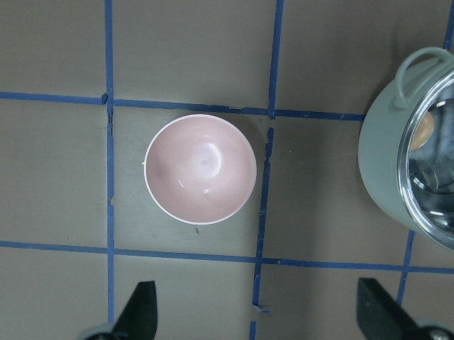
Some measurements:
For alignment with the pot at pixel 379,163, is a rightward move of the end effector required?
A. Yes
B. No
A. Yes
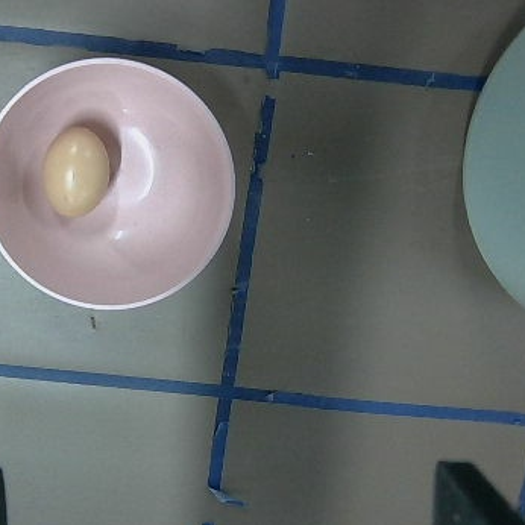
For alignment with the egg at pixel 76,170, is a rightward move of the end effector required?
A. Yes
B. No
B. No
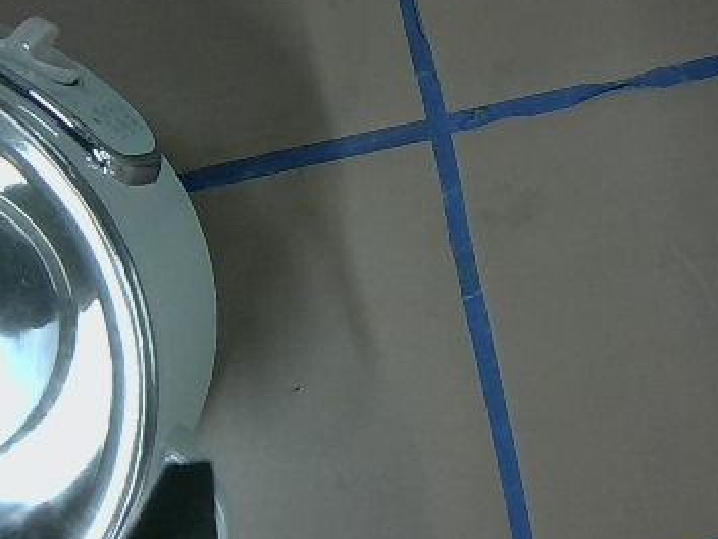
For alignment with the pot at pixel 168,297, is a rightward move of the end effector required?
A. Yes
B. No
B. No
